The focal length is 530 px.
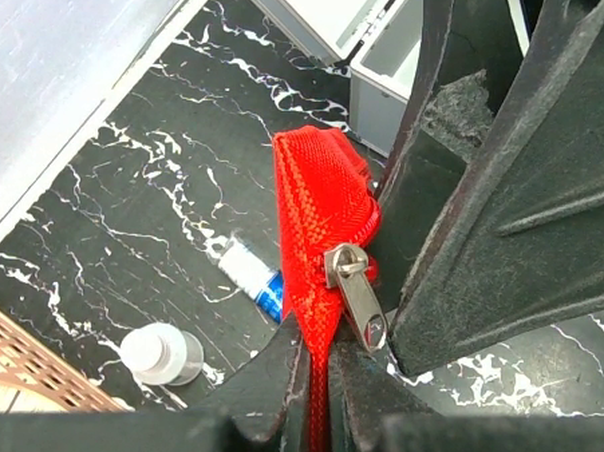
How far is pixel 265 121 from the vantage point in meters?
0.516

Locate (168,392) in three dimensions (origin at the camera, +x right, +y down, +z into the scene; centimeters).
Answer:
(-11.5, 14.3, 44.8)

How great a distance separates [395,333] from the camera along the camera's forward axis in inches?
4.29

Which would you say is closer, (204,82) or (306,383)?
(306,383)

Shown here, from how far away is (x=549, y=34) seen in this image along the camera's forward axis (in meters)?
0.100

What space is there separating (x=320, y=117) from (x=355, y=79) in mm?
113

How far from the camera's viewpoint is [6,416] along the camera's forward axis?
3.4 cm

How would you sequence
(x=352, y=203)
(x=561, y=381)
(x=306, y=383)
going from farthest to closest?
(x=561, y=381)
(x=352, y=203)
(x=306, y=383)

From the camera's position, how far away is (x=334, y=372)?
0.095 m

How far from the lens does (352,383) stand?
89 mm

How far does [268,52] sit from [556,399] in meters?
0.420

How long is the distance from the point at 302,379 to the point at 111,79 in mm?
515

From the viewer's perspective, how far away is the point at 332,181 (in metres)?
0.109

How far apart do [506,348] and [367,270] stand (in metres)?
0.378

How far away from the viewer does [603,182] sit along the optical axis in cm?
10.8

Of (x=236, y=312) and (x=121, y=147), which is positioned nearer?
(x=236, y=312)

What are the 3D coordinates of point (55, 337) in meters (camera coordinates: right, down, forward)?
(-0.218, 0.099, 0.469)

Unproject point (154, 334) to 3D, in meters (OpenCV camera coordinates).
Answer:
(-0.102, 0.076, 0.366)

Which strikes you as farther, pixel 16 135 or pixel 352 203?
pixel 16 135

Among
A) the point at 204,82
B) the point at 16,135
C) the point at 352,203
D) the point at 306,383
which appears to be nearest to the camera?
the point at 306,383

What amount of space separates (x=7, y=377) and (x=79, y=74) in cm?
29.5

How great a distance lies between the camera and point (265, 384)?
3.49 inches

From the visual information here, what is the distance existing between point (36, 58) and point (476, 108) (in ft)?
1.444
